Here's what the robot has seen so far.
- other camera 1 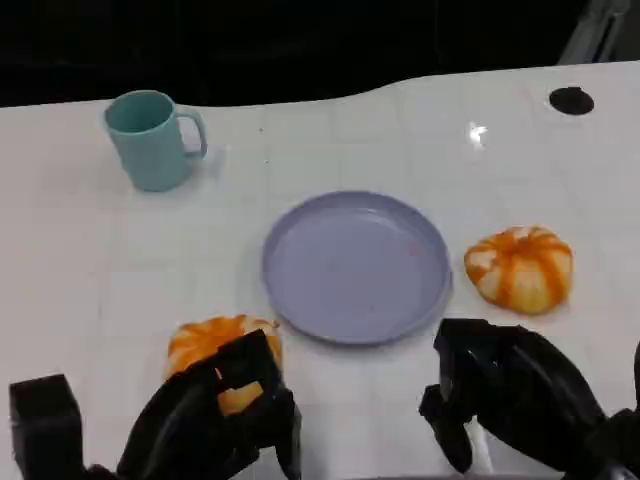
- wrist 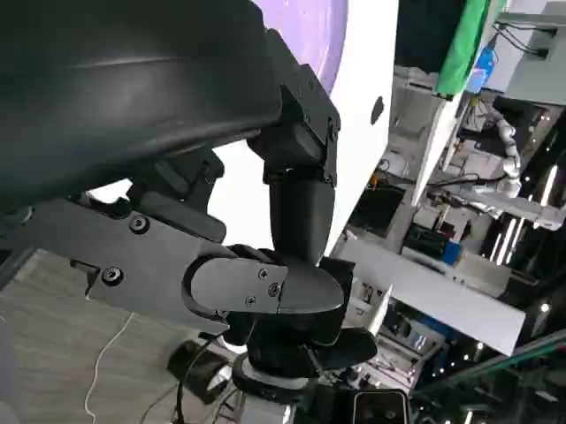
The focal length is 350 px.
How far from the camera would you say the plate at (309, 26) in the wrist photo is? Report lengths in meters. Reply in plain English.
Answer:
The distance between the lens and the plate at (309, 26) in the wrist photo is 0.35 meters.
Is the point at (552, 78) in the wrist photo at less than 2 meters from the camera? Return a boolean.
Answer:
True
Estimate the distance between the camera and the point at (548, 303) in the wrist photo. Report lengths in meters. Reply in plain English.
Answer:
The distance from the camera to the point at (548, 303) in the wrist photo is 3.53 meters.
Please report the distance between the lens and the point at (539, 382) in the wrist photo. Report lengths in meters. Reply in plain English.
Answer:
Looking through the camera, the point at (539, 382) in the wrist photo is about 3.38 meters away.
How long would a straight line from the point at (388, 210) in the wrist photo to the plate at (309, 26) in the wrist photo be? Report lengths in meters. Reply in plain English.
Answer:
As the crow flies, the point at (388, 210) in the wrist photo to the plate at (309, 26) in the wrist photo is 2.30 meters.
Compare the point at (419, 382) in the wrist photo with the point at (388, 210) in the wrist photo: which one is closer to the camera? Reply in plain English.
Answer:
Comparing how far the point at (419, 382) in the wrist photo and the point at (388, 210) in the wrist photo are from the camera, the nearer is the point at (388, 210) in the wrist photo.
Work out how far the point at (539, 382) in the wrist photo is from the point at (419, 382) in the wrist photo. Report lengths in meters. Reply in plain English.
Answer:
The actual distance between the point at (539, 382) in the wrist photo and the point at (419, 382) in the wrist photo is close to 1.23 meters.
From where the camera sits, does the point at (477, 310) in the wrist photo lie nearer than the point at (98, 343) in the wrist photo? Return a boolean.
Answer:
False
